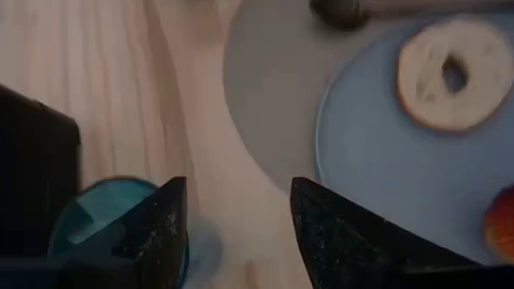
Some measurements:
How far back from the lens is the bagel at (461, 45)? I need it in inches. 12.5 in.
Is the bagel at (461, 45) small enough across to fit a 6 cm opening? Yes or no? No.
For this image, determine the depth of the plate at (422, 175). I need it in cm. 31.1 cm.
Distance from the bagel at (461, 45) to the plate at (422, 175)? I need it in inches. 5.0 in.
